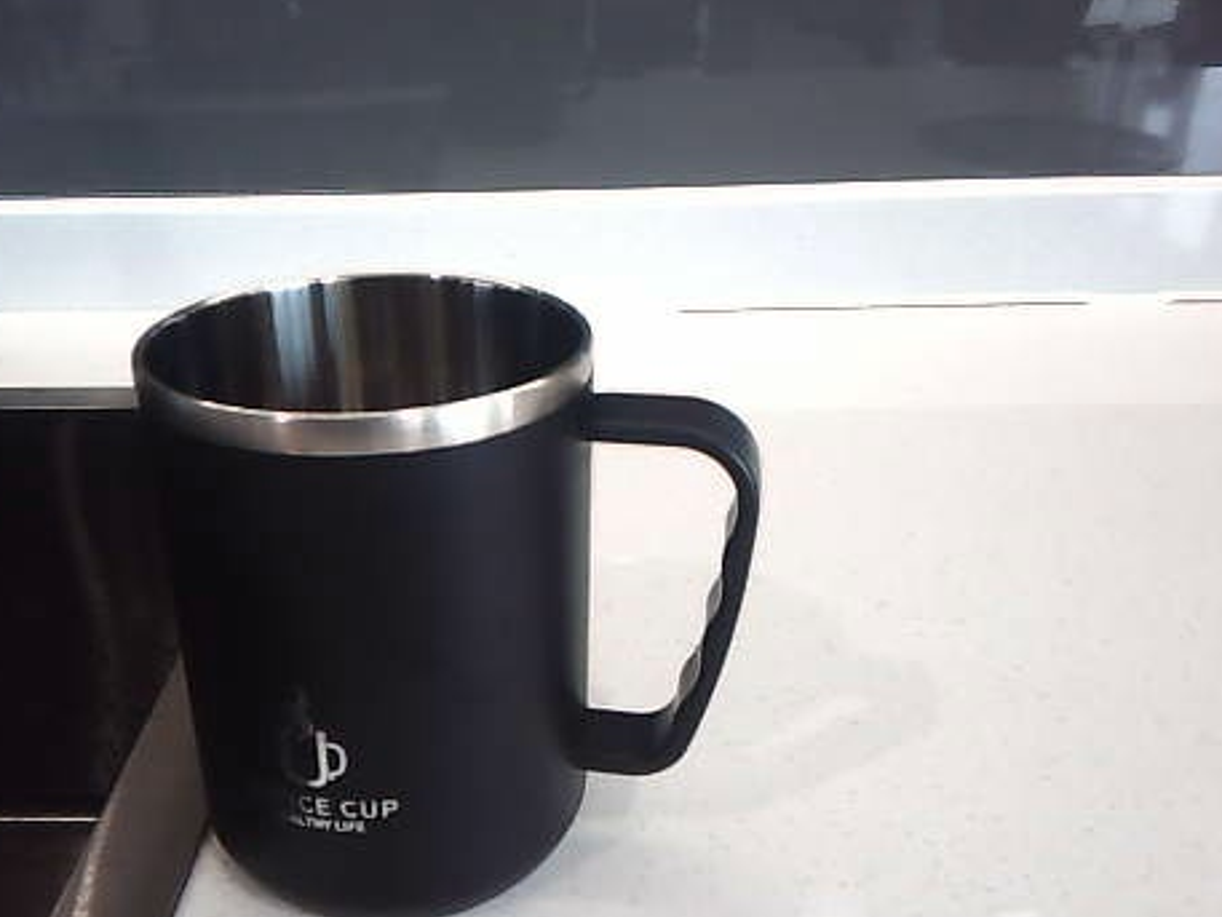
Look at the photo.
> In the real world, how wide is the mug at (383, 594)? Report lengths in inches.
4.2 inches
> Estimate the true distance between the tabletop at (1009, 773) and the mug at (383, 594). Report lengths in inches.
6.4 inches
> Depth estimate for the mug at (383, 594), please. Report lengths in inches.
7.9 inches
